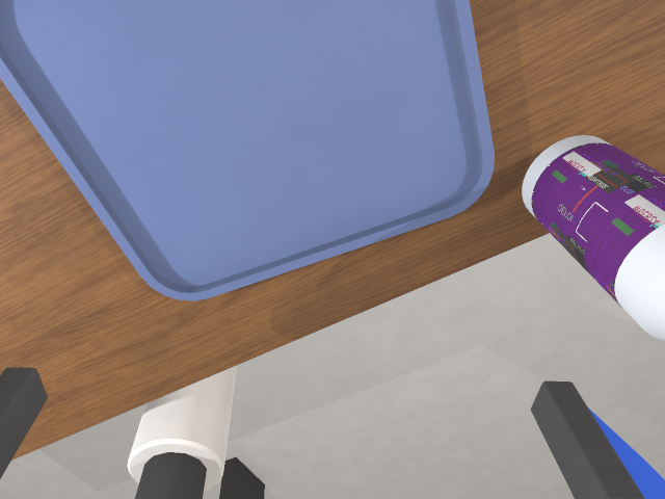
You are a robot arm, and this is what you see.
(1) Which of the bottle at (647, 243) and the tray at (249, 124) is the camera farther from?
Solution: the tray
(2) Which of the point at (35, 467) and the point at (446, 498) is the camera farther from?
Solution: the point at (446, 498)
(3) Which of the point at (519, 142) and the point at (242, 465) is the camera farther from?
Solution: the point at (242, 465)
(4) Which of the point at (40, 93) and the point at (559, 482) is the camera farther from?
Solution: the point at (559, 482)
(5) Estimate how far from the lens the point at (502, 197) is.
Solution: about 32.5 centimetres
